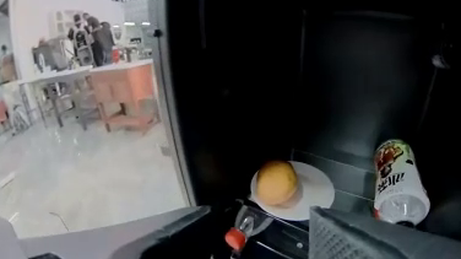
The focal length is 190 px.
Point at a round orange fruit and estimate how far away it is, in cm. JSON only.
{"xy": [278, 182], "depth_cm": 28.8}
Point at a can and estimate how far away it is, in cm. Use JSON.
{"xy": [401, 182], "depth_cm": 23.3}
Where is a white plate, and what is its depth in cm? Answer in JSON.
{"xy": [309, 189], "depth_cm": 33.4}
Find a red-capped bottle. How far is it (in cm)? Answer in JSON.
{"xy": [238, 233], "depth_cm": 29.8}
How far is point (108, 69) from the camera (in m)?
1.769
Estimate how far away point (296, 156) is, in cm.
50.1
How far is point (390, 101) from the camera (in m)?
0.345
